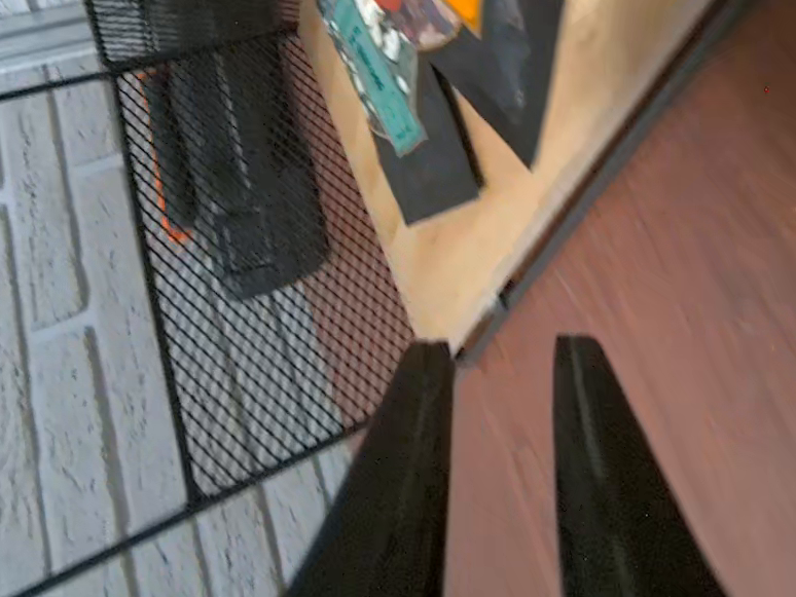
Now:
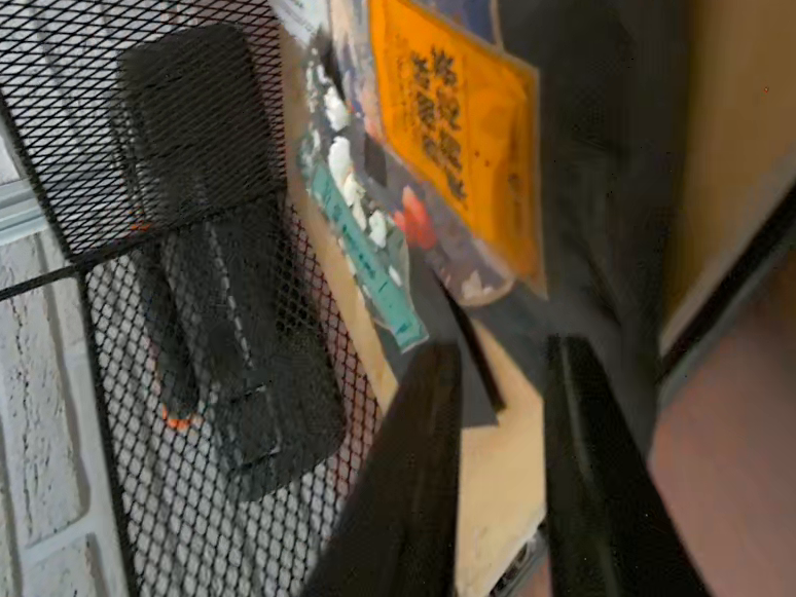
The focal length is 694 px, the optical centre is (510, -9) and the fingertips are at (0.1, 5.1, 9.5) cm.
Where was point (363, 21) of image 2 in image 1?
out of view
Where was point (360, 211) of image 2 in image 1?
[377, 28]
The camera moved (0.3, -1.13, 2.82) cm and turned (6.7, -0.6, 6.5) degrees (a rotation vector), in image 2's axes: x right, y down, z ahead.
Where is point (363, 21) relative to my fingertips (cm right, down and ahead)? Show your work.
In image 1: out of view, so can't triangulate
Depth ≈ 13.1 cm
Right of the camera = (x − centre x) × depth / focal length = (363 − 510) × 13.1 / 694 = -2.8 cm
Down from the camera = (y − centre y) × depth / focal length = (21 − (-9)) × 13.1 / 694 = 0.6 cm
Offset = (right, down, depth) − fingertips = (-2.8, 0.6, 13.1) − (0.1, 5.1, 9.5) = (-2.9, -4.5, 3.6) cm
Between the fingers? no
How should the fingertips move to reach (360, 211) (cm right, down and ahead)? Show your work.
In image 1: (377, 28)
Lens distortion: small, but non-square pixels can throw off triangulation
Depth ≈ 16.1 cm
Right of the camera ≈ -3.5 cm
Down from the camera ≈ 4.8 cm
Offset = (right, down, depth) − fingertips = (-3.5, 4.8, 16.1) − (0.1, 5.1, 9.5) = (-3.6, -0.3, 6.6) cm
Between the fingers? no
